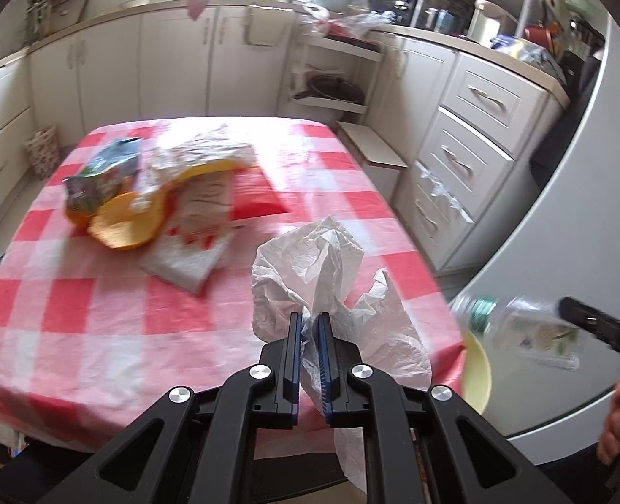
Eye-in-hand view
[request] Am I right that point (514, 197) is closer to the camera than point (261, 108), or not? Yes or no?
[reply] yes
[request] How far is point (465, 240) beyond point (290, 369) as seen from the camera?
[reply] 600 millimeters
[request] please estimate depth for point (266, 327)
[reply] 137 millimeters
[request] How far does the camera sit from point (399, 324)?
[reply] 117 millimeters
[request] How much distance separates the camera from point (202, 462)?
[reply] 41 millimeters
